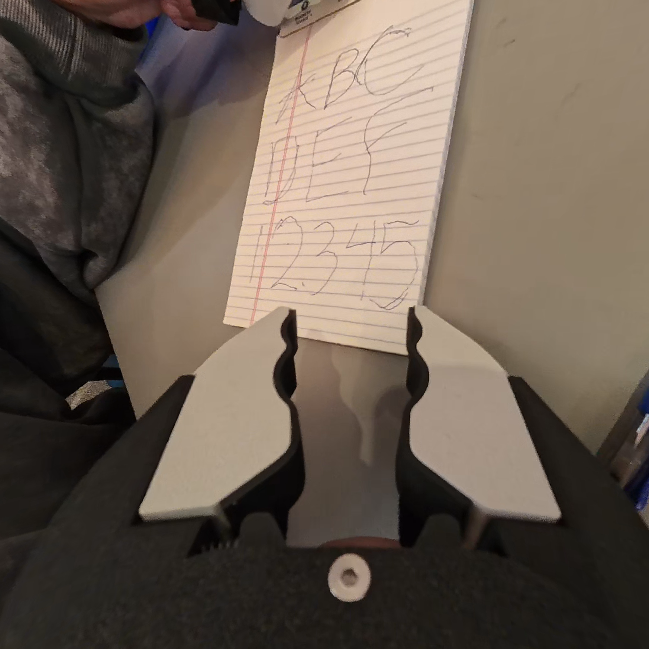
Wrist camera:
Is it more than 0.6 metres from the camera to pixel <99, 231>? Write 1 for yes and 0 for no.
0
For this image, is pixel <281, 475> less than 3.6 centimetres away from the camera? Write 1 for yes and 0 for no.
0
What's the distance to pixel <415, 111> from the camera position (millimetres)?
163 millimetres
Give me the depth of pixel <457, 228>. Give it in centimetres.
14.3 centimetres
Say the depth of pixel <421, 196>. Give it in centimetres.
15.4 centimetres
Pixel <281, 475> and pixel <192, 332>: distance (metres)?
0.200 metres
